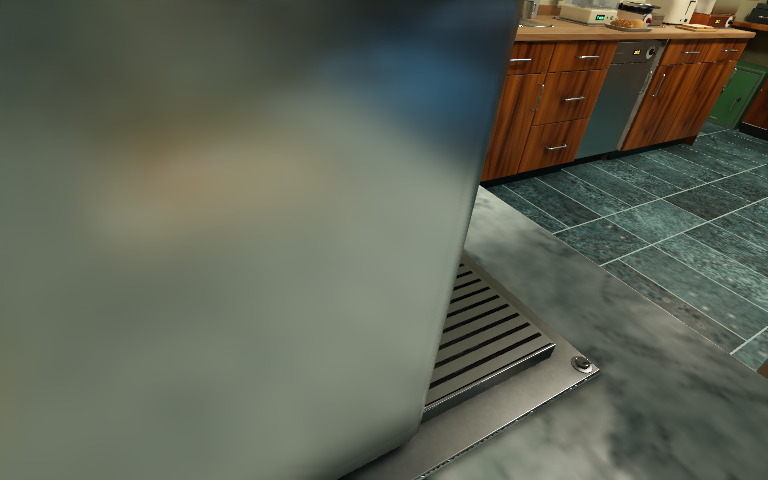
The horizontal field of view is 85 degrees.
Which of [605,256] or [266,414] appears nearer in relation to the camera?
[266,414]

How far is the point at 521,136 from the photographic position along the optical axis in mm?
2428

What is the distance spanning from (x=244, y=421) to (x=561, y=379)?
0.869 feet

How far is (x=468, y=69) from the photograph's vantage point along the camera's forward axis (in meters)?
0.14

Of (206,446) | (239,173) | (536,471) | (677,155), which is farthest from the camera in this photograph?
(677,155)

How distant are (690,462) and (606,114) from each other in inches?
117.38

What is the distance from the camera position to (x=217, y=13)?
95 mm

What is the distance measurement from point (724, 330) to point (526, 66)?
1.49m

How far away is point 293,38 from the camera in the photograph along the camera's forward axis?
0.11m

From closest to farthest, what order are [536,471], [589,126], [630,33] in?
[536,471] → [630,33] → [589,126]

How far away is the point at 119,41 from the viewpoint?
89mm

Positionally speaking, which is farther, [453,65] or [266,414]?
[266,414]

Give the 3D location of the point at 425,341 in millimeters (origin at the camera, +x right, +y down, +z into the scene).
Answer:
(22, 53, 220)

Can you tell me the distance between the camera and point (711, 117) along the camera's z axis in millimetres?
4281

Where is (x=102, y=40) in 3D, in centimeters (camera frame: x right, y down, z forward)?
(-5.8, -4.1, 8.7)

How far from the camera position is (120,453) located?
152 mm

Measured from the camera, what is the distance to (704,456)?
30.6cm

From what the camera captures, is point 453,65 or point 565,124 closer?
point 453,65

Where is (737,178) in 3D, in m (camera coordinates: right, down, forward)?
(2.635, -0.458, 3.141)

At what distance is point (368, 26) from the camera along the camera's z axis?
0.375ft

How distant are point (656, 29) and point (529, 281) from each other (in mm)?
3057

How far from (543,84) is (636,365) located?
2240mm

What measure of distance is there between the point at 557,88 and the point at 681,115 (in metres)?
1.60
